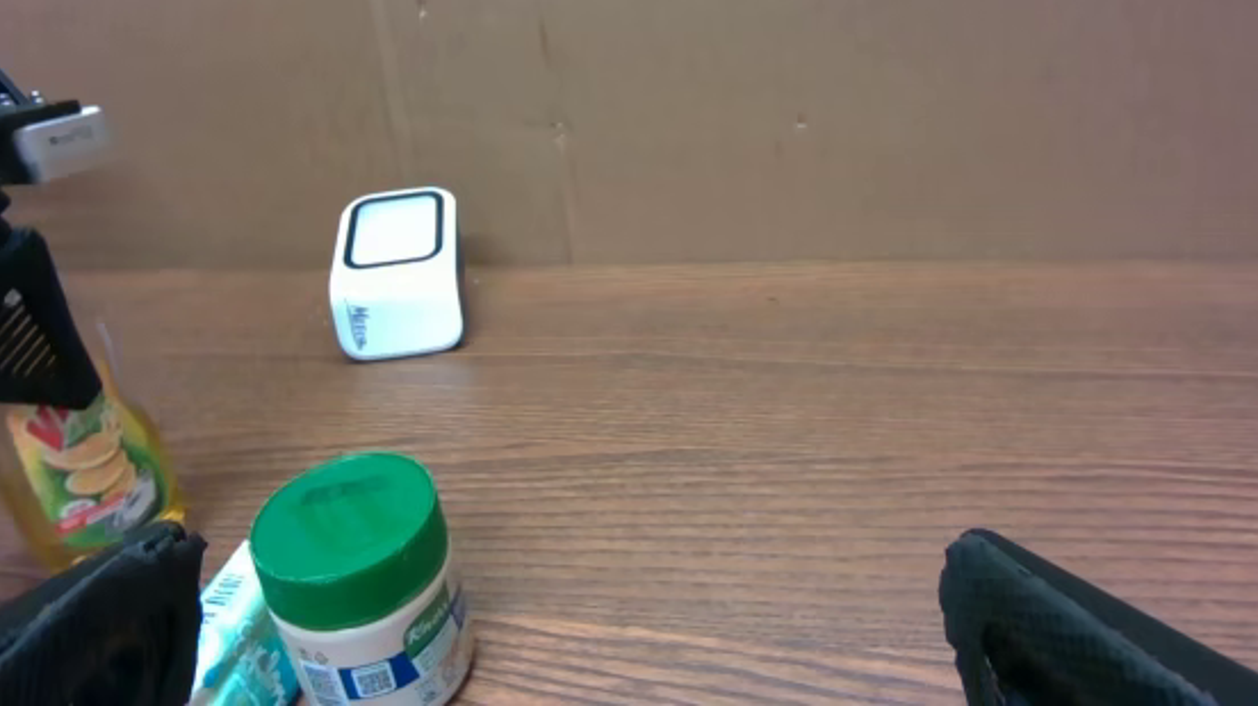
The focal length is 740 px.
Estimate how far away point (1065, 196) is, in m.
0.554
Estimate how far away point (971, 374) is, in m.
0.445
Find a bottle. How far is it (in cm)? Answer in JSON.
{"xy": [74, 463], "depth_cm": 30.6}
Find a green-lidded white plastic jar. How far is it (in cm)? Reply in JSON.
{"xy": [352, 543], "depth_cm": 24.9}
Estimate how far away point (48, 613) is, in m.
0.069
